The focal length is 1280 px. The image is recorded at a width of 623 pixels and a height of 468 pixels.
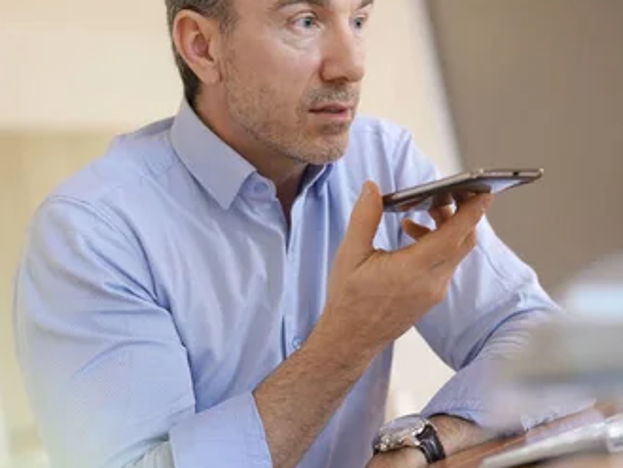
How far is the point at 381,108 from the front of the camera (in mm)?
3205

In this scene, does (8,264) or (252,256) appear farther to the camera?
(8,264)

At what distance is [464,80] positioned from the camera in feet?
9.81

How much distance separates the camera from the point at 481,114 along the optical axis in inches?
116

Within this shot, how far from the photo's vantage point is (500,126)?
2.93 meters

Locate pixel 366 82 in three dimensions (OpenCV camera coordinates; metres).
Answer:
(0.14, -0.38, 3.25)

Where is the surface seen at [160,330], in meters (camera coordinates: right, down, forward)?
(-0.16, 0.10, 1.38)

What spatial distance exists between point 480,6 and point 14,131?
4754mm

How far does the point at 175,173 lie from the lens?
1.57m

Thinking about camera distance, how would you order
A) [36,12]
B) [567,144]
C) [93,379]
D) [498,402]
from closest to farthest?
[498,402] → [93,379] → [567,144] → [36,12]

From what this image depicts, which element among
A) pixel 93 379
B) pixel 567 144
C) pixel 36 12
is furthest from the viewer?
pixel 36 12

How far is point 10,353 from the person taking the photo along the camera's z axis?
24.1 ft

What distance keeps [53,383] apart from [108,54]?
624cm

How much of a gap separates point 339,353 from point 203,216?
0.32 metres

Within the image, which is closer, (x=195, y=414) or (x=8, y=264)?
(x=195, y=414)

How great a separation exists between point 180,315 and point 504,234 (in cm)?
155

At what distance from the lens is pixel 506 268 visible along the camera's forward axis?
1.65 metres

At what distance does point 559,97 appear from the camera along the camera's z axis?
2.82m

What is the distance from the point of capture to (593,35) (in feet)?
9.04

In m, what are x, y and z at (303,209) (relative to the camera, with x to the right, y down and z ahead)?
(-0.01, -0.03, 1.66)

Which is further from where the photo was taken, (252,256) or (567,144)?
(567,144)

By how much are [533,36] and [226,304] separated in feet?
5.13

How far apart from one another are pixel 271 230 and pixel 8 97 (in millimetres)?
5841
